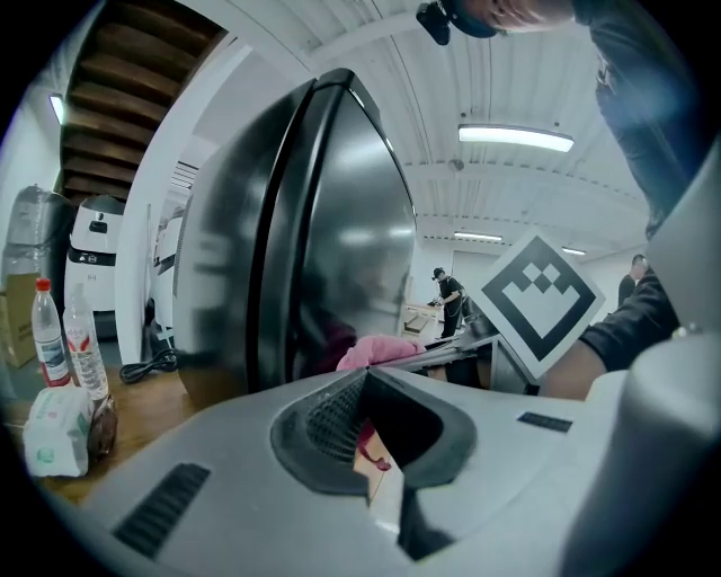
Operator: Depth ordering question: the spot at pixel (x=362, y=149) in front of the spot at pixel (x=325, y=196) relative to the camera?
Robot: no
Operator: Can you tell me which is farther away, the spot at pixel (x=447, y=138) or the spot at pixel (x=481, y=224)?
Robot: the spot at pixel (x=481, y=224)
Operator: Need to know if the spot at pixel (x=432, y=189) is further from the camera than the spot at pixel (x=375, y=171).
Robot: yes
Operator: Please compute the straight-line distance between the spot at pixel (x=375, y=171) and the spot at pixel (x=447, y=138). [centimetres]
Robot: 240.8cm
